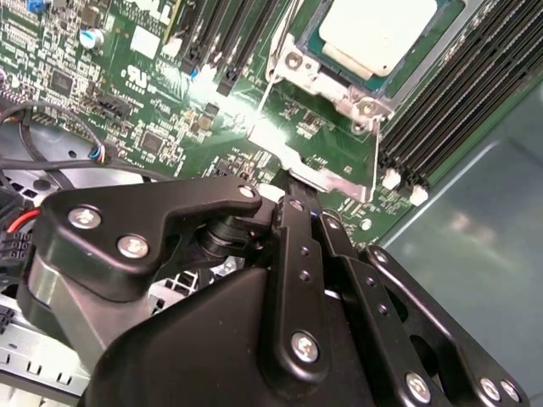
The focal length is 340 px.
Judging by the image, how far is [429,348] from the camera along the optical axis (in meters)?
0.096

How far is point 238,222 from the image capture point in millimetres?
110

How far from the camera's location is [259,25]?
6.47 inches

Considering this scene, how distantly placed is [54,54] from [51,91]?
2.2cm

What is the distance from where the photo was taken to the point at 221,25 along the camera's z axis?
0.539 feet

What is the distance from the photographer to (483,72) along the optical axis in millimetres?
169

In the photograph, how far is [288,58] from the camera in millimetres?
168

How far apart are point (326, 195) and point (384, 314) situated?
13.6 cm

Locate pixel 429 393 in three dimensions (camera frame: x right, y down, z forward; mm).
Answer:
(32, 38, 66)

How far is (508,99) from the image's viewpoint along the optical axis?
176 millimetres

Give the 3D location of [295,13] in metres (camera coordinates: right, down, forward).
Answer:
(0.012, -0.091, 0.161)

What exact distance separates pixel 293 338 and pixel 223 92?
13.4cm

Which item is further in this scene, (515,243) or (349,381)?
(515,243)

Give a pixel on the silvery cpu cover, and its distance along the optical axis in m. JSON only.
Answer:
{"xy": [324, 80], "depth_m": 0.173}

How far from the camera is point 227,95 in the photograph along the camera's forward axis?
0.557 feet

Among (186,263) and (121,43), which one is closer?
(186,263)

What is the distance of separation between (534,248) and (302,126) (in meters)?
0.165

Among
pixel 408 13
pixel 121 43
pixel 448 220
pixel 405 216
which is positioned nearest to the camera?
pixel 408 13
